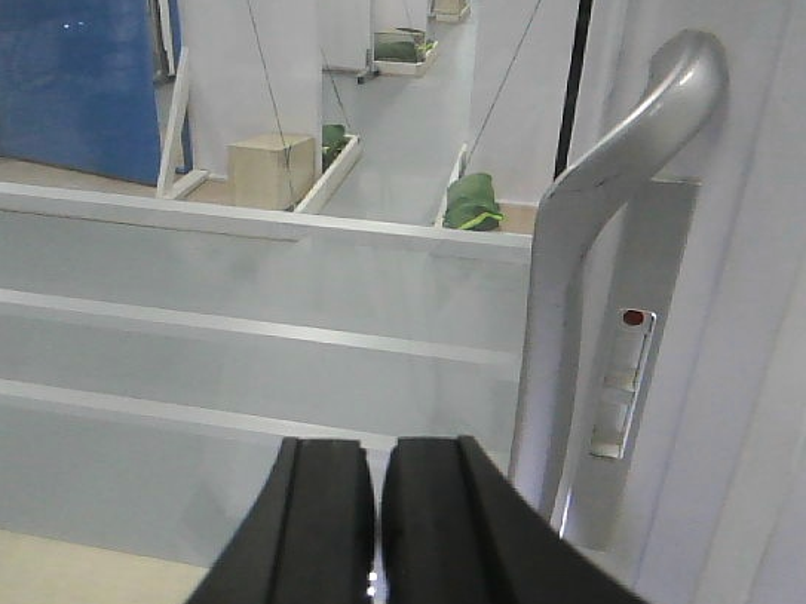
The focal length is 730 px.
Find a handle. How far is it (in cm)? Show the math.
Location: (557, 348)
Opposite edges: (513, 439), (680, 32)
Apparent span = √((680 - 513)² + (439 - 32)²) = 440 px
Real span ≈ 18.2 cm
Depth = focal length × real span / apparent span = 730 × 18.2 / 440 = 30.2 cm
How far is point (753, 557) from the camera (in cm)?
38.7
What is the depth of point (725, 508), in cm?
37.3
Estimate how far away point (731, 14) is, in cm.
27.5
